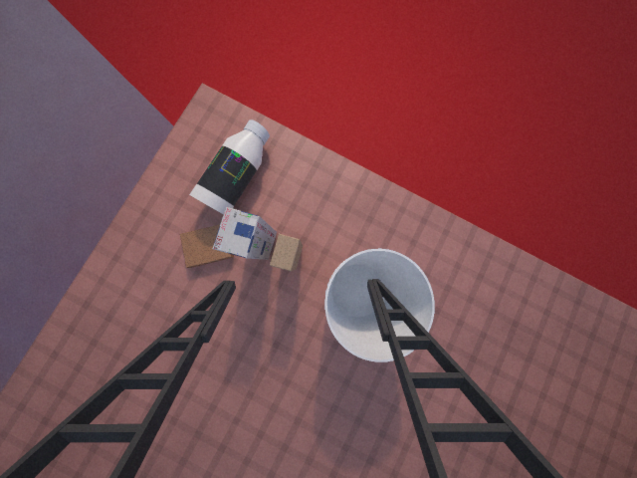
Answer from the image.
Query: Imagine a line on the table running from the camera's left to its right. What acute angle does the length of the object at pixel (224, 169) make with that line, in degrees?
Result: 60
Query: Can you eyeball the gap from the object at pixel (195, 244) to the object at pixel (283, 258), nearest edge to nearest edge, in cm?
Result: 6.1
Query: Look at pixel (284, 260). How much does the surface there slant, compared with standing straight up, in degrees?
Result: 90
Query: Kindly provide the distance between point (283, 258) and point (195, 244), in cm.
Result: 13.9
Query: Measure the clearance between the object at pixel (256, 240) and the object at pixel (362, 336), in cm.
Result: 7.4
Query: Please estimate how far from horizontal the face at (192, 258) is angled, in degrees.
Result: 0
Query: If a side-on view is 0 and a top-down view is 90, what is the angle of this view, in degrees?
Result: 84
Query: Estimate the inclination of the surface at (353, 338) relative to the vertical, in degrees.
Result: 7
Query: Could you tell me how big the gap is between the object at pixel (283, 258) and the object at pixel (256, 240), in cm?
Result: 1.7
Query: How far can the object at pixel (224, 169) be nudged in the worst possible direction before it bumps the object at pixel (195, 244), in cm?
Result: 1.0
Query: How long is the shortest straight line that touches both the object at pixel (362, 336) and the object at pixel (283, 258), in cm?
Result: 3.7
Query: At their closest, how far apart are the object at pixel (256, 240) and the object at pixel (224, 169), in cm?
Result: 3.0
